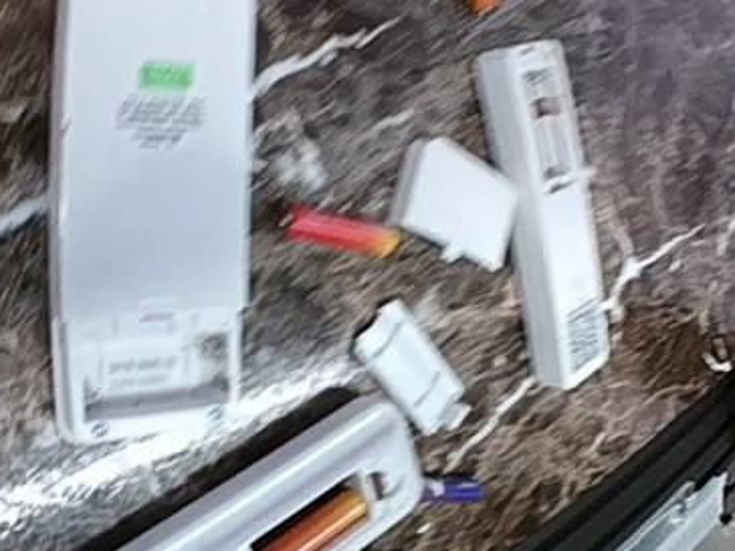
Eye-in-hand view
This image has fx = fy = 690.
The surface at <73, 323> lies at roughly 0.166 metres from the camera.
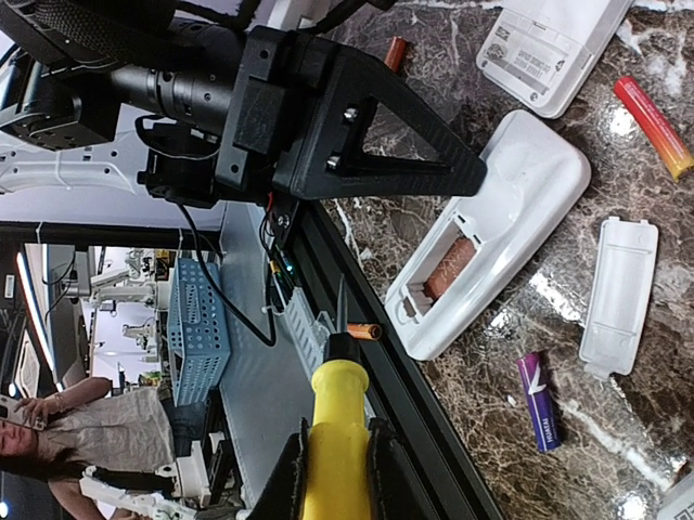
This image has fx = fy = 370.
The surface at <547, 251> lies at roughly 0.141 metres from the camera.
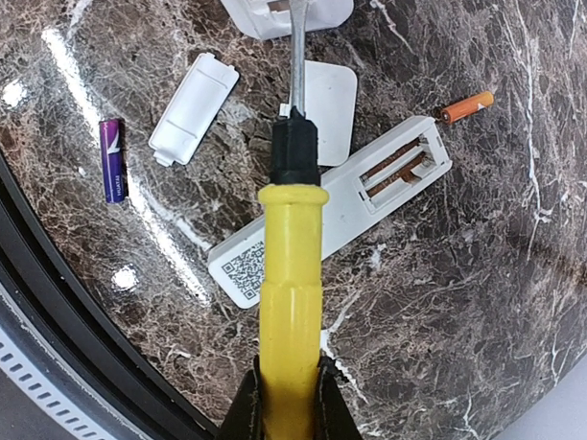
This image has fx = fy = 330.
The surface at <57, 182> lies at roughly 0.149 metres from the camera.
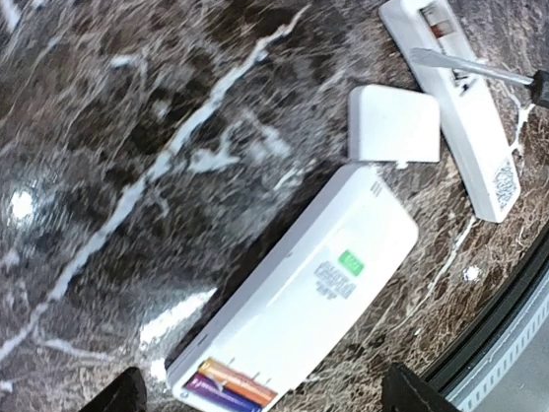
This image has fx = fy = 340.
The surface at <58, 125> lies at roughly 0.111 metres from the camera.
